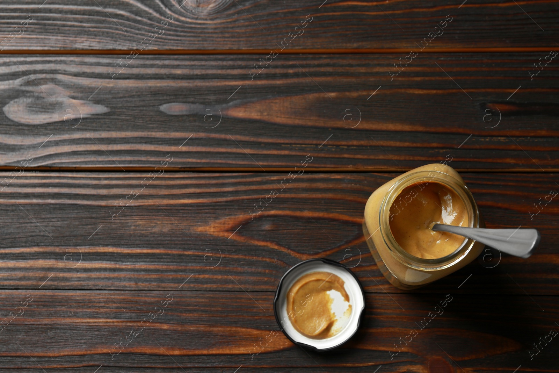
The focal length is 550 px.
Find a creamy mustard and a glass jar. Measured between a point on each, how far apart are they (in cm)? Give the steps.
Creamy mustard: at (423, 216), depth ≈ 37.3 cm
Glass jar: at (394, 252), depth ≈ 35.8 cm
Difference across the image ≈ 3.3 cm
Depth difference = 37.3 - 35.8 = 1.5 cm
Straight-line distance = √(difference across the image² + depth difference²) = √(3.3² + 1.5²) = 3.6 cm
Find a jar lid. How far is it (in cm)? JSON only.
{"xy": [349, 289], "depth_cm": 41.8}
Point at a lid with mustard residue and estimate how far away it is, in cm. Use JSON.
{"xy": [318, 304], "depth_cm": 41.4}
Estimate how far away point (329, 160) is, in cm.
43.0
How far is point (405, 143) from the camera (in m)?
0.43
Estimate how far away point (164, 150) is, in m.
0.43
